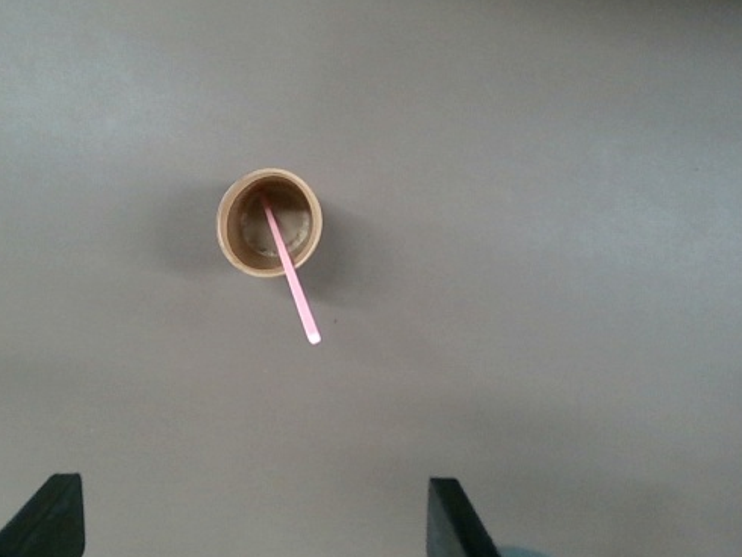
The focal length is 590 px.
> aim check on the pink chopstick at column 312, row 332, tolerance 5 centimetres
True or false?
true
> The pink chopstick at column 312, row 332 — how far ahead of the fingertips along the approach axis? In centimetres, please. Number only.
21.5
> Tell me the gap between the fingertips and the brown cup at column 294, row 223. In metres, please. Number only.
0.416
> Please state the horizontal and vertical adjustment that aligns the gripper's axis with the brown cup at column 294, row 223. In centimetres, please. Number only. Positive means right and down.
[0.9, -6.5]
